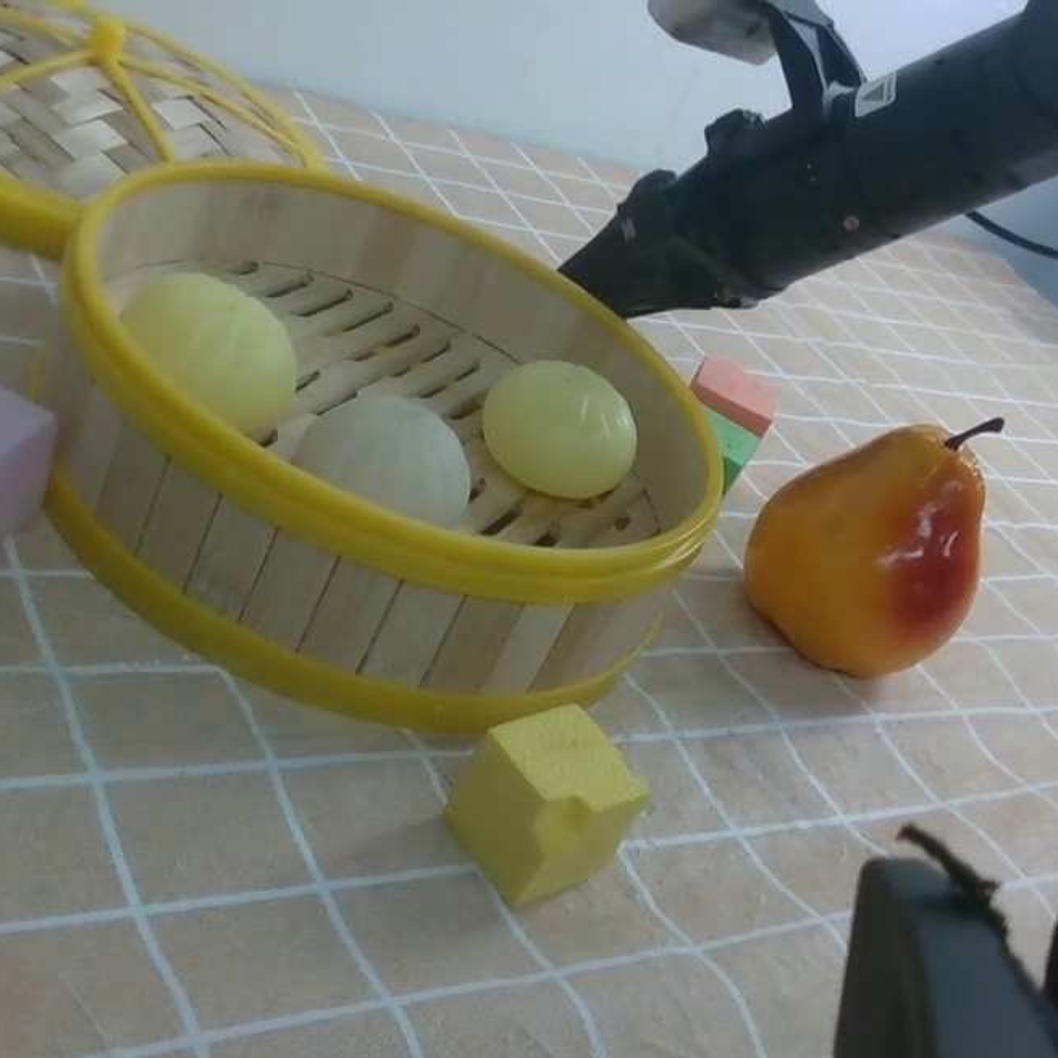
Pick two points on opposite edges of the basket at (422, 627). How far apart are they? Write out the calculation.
True span: about 19.1 cm
Edges: (61, 322), (669, 589)
Span in the image = sqrt((669 - 61)^2 + (589 - 322)^2) = 664 px
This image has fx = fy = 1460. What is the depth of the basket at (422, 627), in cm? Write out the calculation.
Depth = focal length * true span / span in the image = 1460 * 19.1 / 664 = 42.0 cm
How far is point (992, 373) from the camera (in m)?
0.907
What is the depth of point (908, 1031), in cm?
9.5
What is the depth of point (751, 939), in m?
0.406
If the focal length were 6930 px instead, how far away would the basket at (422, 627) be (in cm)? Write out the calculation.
Depth = focal length * true span / span in the image = 6930 * 19.1 / 664 = 199.3 cm
